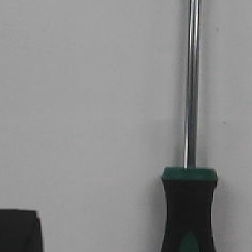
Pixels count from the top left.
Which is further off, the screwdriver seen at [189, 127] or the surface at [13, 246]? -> the screwdriver seen at [189, 127]
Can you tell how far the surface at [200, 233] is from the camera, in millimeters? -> 231mm
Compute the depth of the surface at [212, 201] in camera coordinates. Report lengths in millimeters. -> 248mm
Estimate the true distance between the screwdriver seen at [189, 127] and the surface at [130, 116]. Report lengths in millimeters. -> 30mm
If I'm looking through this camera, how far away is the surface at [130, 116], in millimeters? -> 259mm
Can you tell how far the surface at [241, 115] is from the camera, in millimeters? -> 250mm
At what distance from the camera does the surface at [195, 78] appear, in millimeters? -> 252mm
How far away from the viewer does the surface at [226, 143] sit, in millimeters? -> 249mm
